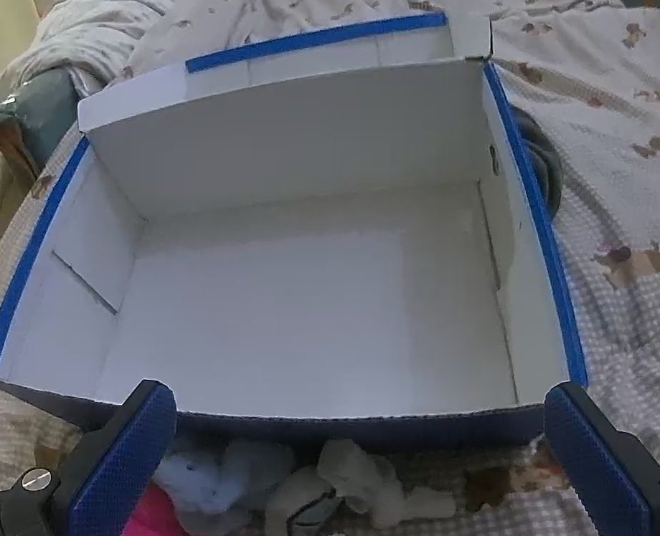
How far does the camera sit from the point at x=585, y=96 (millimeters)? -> 508 millimeters.
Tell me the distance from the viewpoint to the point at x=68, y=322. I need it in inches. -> 12 inches.
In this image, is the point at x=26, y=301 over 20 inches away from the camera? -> No.
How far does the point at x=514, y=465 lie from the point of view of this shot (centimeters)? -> 22 centimeters.
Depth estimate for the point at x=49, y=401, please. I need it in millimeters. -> 211 millimeters.
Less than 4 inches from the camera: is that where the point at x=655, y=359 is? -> No.
